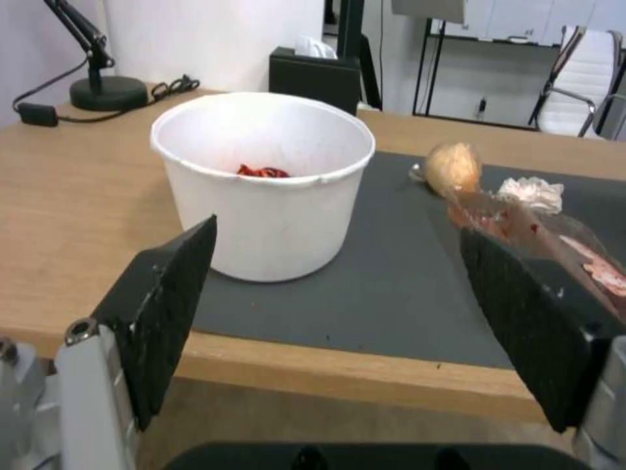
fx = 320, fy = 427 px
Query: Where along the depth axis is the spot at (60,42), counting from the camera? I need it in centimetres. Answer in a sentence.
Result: The z-distance from the camera to the spot at (60,42) is 78.5 cm.
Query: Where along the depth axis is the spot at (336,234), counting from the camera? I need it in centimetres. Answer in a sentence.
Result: The z-distance from the camera to the spot at (336,234) is 32.9 cm.
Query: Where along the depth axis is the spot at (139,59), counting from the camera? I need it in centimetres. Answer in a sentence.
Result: The z-distance from the camera to the spot at (139,59) is 82.8 cm.
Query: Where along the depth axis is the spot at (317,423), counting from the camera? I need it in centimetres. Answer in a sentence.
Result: The z-distance from the camera to the spot at (317,423) is 110.1 cm.
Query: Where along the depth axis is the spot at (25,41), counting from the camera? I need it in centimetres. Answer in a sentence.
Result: The z-distance from the camera to the spot at (25,41) is 78.1 cm.
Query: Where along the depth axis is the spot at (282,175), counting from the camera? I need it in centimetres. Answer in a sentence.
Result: The z-distance from the camera to the spot at (282,175) is 44.5 cm.
